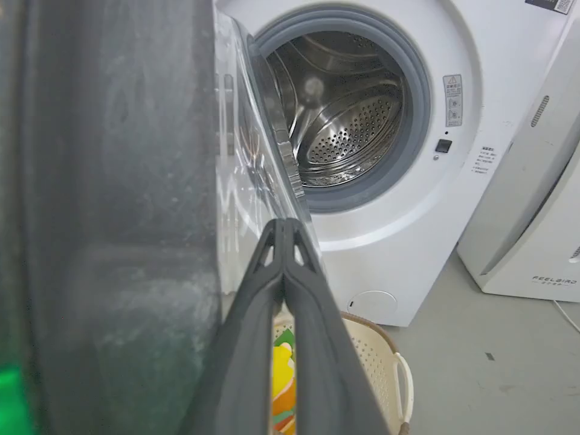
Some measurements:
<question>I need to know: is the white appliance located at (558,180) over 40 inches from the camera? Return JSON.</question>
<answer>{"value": false}</answer>
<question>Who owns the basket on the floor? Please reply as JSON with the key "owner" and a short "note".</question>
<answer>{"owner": null, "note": "The photo doesn't show who owns the basket."}</answer>
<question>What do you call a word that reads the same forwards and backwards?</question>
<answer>A palindrome</answer>
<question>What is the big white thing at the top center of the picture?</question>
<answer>It is a front-loading washing machine with its door open.</answer>
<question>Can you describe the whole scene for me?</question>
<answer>A gripper with dark, tapered fingers is in front of an open white front-loading machine with a shiny metal drum. Below it, a light-colored basket holding something brightly colored sits on a gray floor. Part of another white appliance is visible on the right.</answer>
